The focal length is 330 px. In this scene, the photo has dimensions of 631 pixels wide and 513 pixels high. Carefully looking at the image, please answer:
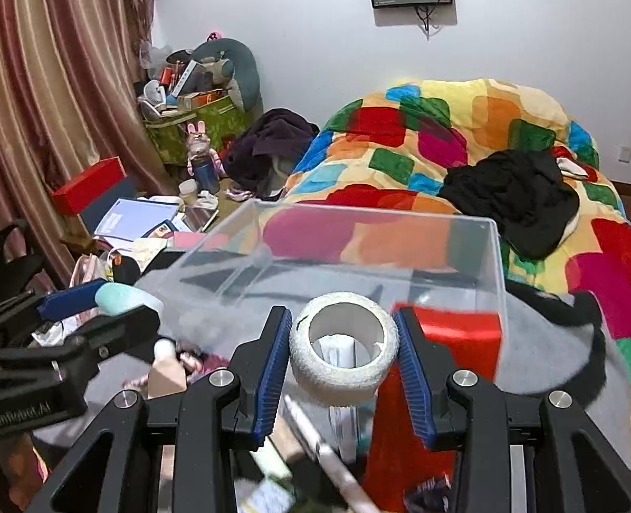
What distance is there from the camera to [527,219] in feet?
1.762

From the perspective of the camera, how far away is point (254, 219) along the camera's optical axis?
358 mm

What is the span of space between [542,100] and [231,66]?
1609mm

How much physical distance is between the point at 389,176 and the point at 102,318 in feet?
2.151

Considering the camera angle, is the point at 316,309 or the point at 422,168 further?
the point at 422,168

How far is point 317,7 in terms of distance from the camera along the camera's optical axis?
1355mm

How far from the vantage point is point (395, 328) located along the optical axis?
0.109m

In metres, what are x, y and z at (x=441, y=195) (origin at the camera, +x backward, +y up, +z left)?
(-0.623, 0.124, -0.257)

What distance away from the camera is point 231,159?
1.033m

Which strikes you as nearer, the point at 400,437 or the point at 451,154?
the point at 400,437

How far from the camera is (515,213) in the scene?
538mm

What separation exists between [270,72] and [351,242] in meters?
1.760

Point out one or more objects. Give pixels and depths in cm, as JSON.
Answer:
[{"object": "white tape roll", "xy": [344, 350], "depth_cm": 17.0}, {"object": "pen", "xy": [345, 477], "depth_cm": 15.3}, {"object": "red box", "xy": [456, 334], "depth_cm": 13.2}]

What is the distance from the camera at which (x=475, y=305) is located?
0.278m

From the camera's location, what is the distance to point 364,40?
140.3cm

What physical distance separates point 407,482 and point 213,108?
1.819 meters

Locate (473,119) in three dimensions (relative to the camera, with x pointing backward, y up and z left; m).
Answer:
(-0.723, 0.354, -0.409)

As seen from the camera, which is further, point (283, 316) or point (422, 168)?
point (422, 168)
